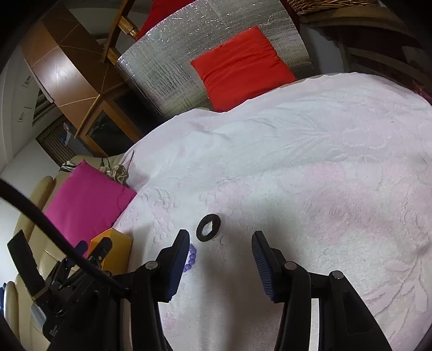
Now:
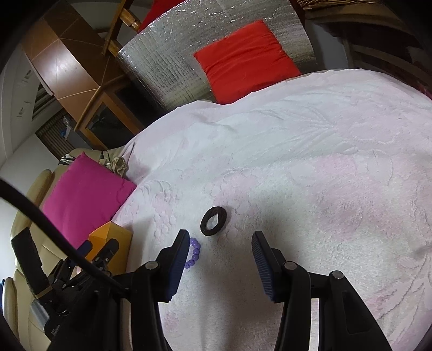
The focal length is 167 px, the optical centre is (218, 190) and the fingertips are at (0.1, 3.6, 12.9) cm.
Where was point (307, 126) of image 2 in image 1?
[299, 134]
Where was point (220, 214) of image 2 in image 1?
[214, 222]
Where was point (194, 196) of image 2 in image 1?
[191, 203]
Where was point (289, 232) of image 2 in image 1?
[278, 238]
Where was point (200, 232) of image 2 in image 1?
[196, 238]
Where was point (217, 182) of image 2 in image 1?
[212, 190]
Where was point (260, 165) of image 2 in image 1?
[252, 174]
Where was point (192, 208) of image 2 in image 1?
[189, 215]
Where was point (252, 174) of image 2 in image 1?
[245, 183]
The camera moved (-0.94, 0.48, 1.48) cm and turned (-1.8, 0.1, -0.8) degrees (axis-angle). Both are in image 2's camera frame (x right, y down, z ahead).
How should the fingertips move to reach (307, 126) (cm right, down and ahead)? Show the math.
Match in image 1: (299, 134)
Lens distortion: too large to triangulate
Depth by eye ≈ 25.2 cm
Right of the camera ≈ 16.0 cm
Down from the camera ≈ -11.4 cm
From the fingertips = (right, down, depth) - fingertips = (16.0, -11.4, 25.2) - (0.1, 3.6, 12.9) = (15.9, -15.0, 12.3) cm
Would closing now pinch that exact spot? no
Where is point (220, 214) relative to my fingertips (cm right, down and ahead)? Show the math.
Match in image 1: (214, 222)
Lens distortion: small
Without the rotation = (214, 222) rotated by (1.8, -0.1, 0.8) degrees = (213, 217)
Disparity in x = 213 - 220 = -7 px, too small to triangulate
Depth by eye ≈ 23.7 cm
Right of the camera ≈ 0.3 cm
Down from the camera ≈ 3.6 cm
From the fingertips = (right, down, depth) - fingertips = (0.3, 3.6, 23.7) - (0.1, 3.6, 12.9) = (0.2, 0.0, 10.8) cm
Would closing now pinch that exact spot? no
